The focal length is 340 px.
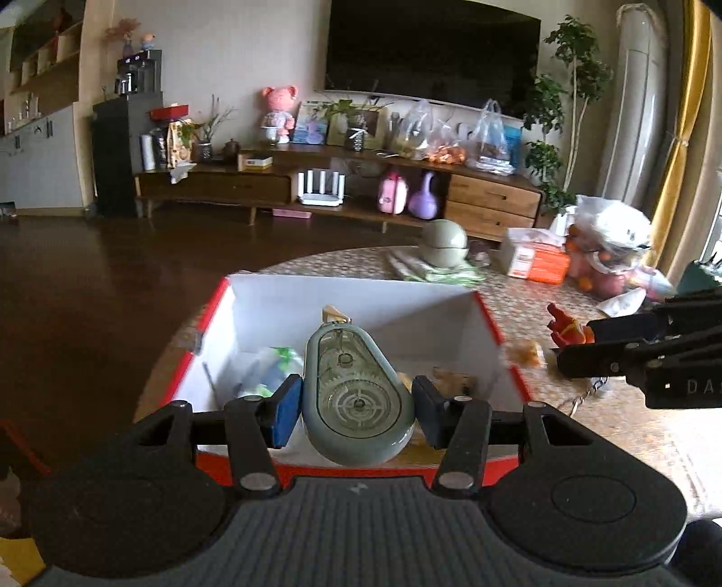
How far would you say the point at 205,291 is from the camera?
1.458 meters

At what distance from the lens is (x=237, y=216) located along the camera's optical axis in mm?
2107

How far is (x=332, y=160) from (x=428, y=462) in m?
1.873

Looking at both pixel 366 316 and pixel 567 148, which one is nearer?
pixel 366 316

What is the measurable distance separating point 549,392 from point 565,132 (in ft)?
5.812

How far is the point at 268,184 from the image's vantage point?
70.61 inches

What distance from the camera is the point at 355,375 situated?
0.151 m

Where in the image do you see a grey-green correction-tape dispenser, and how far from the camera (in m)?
(356, 398), 0.141 m

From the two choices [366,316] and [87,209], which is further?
[87,209]

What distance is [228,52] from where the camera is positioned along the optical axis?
5.414 ft

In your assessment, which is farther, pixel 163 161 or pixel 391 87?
pixel 163 161

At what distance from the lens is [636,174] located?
1.272 meters

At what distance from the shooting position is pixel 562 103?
4.508ft

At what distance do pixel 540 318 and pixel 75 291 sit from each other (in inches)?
78.87

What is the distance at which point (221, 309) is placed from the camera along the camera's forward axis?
322mm

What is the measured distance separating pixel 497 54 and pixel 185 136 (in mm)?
1990

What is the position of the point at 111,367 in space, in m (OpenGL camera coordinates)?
(-0.939, -0.254, -1.021)

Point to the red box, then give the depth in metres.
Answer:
[485,318], 0.328 metres

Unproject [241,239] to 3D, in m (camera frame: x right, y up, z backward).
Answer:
(-0.671, 0.355, -1.855)
